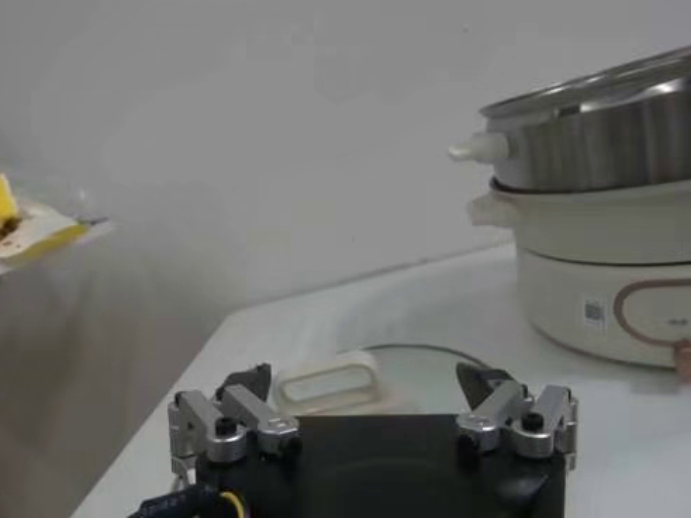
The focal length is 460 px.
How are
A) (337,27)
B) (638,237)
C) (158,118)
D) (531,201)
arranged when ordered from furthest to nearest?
1. (158,118)
2. (337,27)
3. (531,201)
4. (638,237)

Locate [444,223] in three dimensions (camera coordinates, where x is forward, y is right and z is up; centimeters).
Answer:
(74.7, 15.8, 5.8)

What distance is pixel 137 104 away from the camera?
0.729 m

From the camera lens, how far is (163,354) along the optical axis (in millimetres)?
852

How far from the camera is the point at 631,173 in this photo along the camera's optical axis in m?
0.308

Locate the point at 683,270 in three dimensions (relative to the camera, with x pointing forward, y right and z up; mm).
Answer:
(312, 228, -8)

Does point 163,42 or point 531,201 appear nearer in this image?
point 531,201

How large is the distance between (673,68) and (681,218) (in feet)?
0.310

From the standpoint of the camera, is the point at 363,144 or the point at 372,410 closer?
the point at 372,410

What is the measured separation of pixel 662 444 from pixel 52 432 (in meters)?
1.046

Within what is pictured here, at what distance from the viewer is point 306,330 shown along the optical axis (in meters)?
0.629

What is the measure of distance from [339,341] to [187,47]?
50.1 cm

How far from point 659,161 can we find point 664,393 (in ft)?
0.538

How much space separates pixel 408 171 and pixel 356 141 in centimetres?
9.4

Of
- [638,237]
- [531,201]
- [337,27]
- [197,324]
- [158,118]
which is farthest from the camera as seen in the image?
[197,324]

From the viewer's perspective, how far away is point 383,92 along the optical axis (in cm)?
70.0

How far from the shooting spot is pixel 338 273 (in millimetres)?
783

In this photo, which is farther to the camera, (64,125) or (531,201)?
(64,125)

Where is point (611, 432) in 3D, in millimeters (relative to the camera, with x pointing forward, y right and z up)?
(309, 179, -117)

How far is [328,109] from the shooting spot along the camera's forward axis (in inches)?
28.02

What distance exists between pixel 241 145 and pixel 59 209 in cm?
27.5

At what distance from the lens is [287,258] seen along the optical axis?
2.565ft

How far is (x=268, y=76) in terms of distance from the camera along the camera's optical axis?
704 mm
